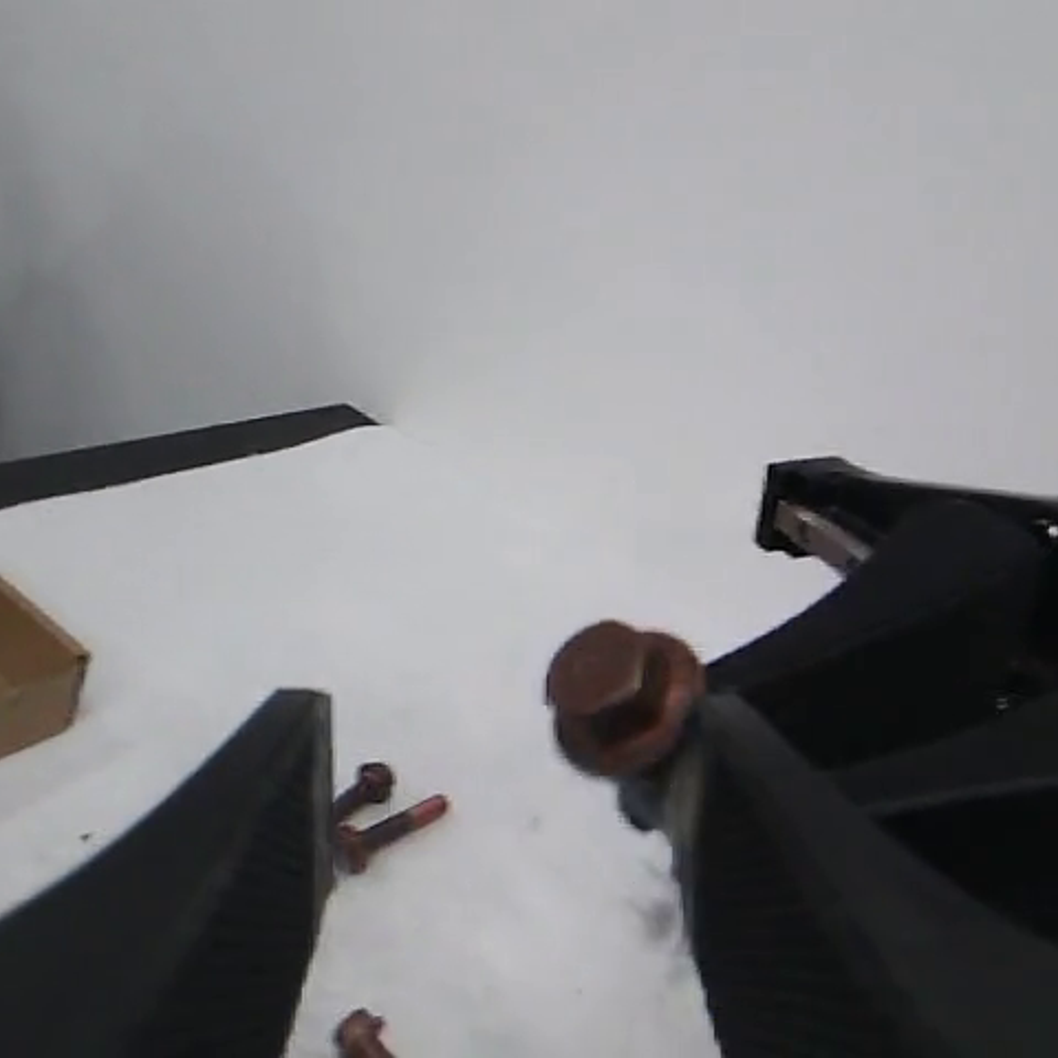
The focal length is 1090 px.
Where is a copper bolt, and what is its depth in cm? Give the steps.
Location: (622, 684)
Opposite edges: (580, 765), (652, 631)
Span in pixels = √((652 − 580)² + (765 − 631)²) = 152 px
True span ≈ 1.9 cm
Distance from the camera = focal length × true span / span in pixels = 1090 × 1.9 / 152 = 13.6 cm
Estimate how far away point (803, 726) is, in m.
0.153
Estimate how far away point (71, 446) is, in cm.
118.6
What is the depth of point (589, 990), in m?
0.453
